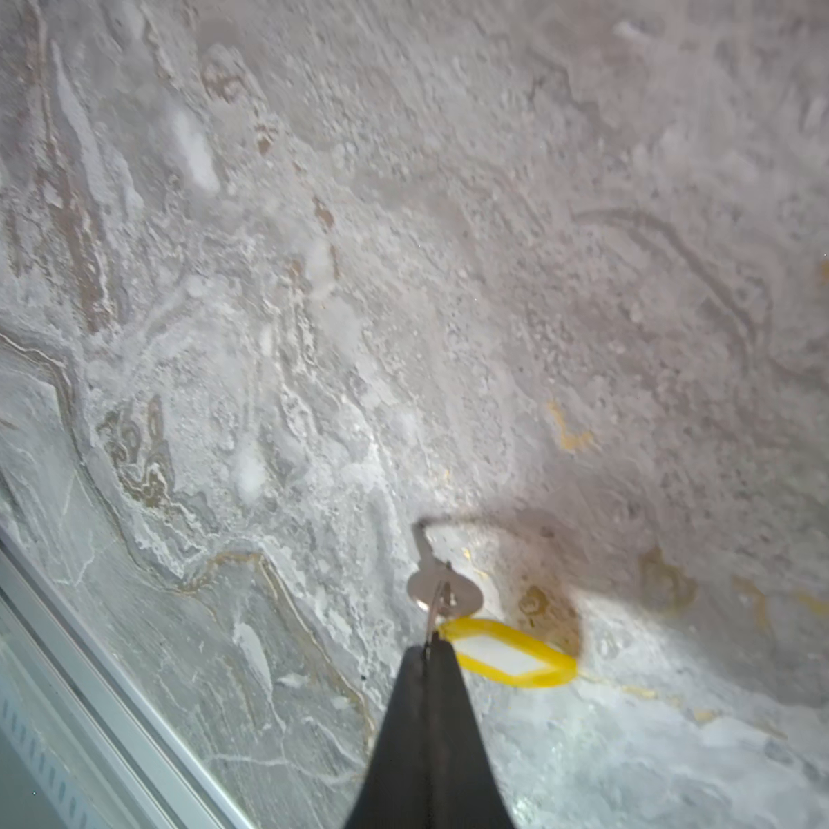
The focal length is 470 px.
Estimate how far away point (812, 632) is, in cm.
10.4
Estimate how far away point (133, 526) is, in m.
0.213
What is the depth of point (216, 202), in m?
0.168
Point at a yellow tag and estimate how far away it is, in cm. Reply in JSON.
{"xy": [503, 654], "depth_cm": 12.5}
